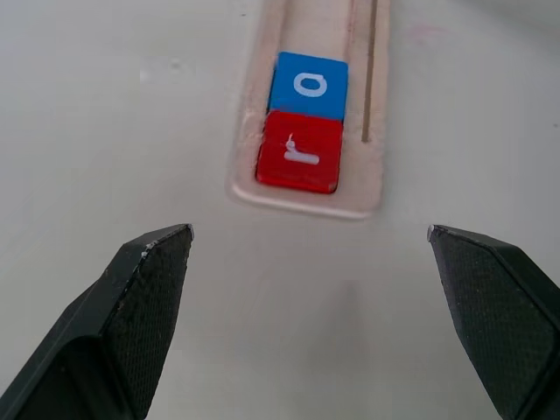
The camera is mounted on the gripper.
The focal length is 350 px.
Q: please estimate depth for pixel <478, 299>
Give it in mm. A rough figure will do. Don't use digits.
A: Seventy-eight millimetres.
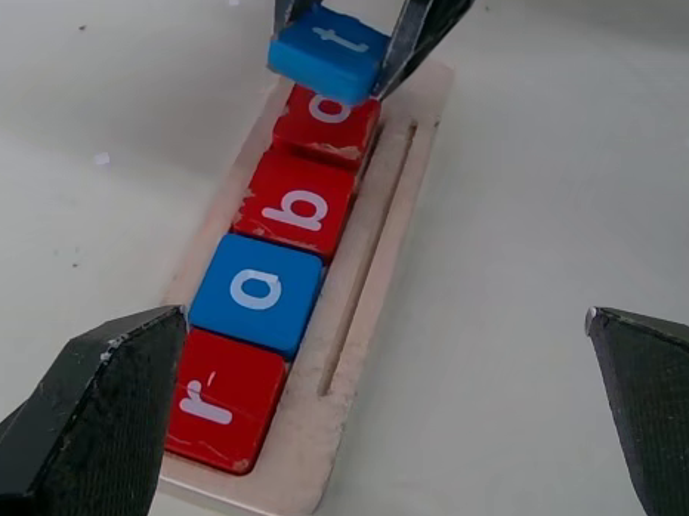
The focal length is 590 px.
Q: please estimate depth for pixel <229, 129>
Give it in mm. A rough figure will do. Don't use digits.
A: Two hundred twelve millimetres.
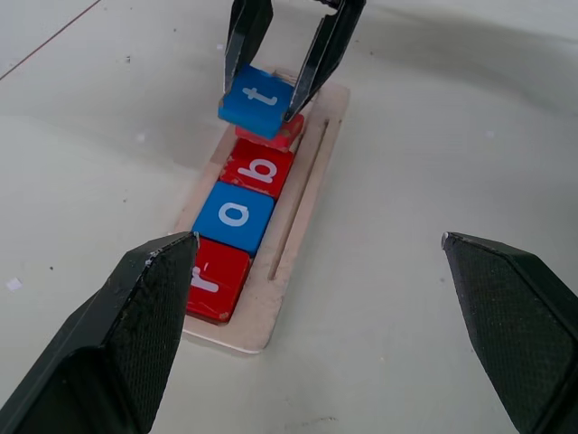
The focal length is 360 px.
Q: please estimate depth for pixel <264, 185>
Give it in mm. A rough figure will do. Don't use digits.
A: One hundred eighty-three millimetres.
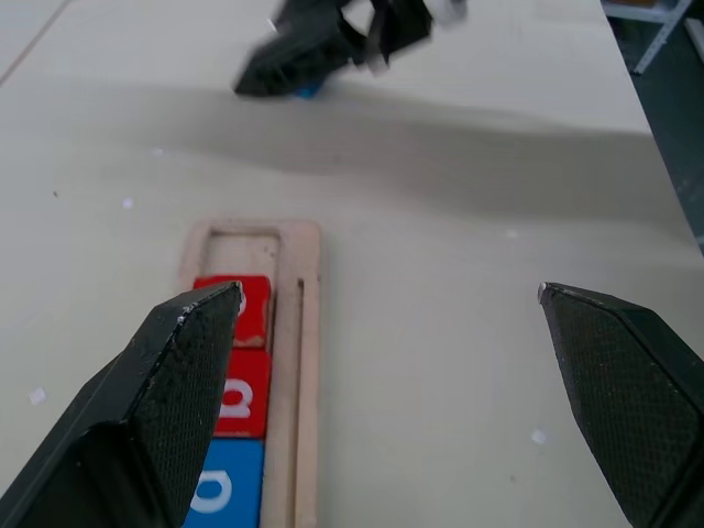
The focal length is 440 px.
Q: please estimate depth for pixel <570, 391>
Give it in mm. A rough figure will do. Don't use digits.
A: Eighty-nine millimetres.
